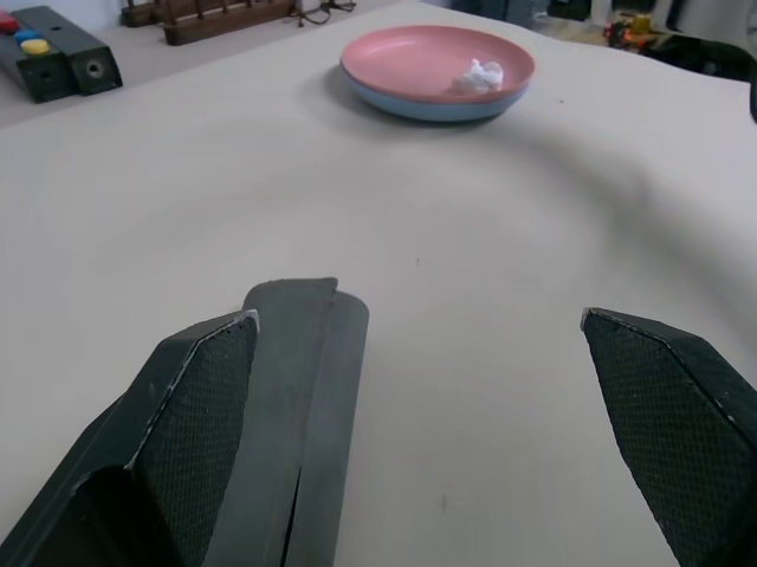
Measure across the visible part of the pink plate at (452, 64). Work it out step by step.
Physical size ≈ 19.3 cm
Endpoints: (342, 64), (534, 64)
Size in pixels = 534 - 342 = 192 px
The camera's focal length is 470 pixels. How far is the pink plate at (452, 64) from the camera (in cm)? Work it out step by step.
Distance = focal length * physical size / size in pixels = 470 * 19.3 / 192 = 47.2 cm
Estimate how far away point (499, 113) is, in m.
0.45
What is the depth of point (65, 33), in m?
0.47
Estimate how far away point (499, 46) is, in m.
0.51
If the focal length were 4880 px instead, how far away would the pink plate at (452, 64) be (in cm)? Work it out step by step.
Distance = focal length * physical size / size in pixels = 4880 * 19.3 / 192 = 490.5 cm
